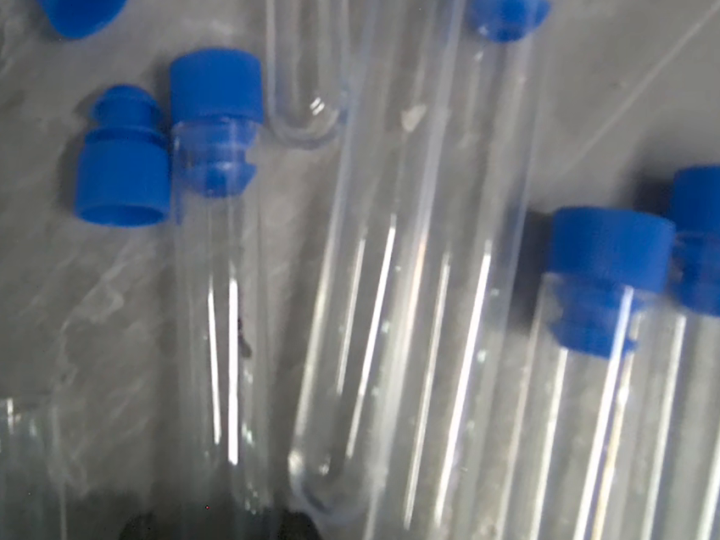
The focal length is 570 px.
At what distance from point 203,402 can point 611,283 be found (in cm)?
6.5

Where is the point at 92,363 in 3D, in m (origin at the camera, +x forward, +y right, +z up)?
(0.093, -0.047, -0.015)

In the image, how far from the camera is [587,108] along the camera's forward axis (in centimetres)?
10.5

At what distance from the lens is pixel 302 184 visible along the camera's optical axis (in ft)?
0.32

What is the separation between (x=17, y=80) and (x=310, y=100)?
0.05 meters

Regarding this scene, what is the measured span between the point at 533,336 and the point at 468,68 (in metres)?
0.04

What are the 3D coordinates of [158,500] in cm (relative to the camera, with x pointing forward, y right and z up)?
(9.6, -3.5, -3.7)

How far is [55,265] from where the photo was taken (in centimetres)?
9.2

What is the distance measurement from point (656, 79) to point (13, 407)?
0.399 ft

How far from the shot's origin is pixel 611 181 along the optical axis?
0.347ft

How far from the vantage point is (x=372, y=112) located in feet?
0.33

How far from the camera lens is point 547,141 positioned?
0.10m

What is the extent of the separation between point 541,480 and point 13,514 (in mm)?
89

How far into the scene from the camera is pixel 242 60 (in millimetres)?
88

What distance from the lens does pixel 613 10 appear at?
0.346 feet

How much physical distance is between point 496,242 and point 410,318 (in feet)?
0.06

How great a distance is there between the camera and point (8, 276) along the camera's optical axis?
0.297 ft

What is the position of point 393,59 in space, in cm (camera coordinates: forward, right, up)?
(10.0, 0.5, 3.4)

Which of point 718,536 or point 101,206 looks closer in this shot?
point 101,206
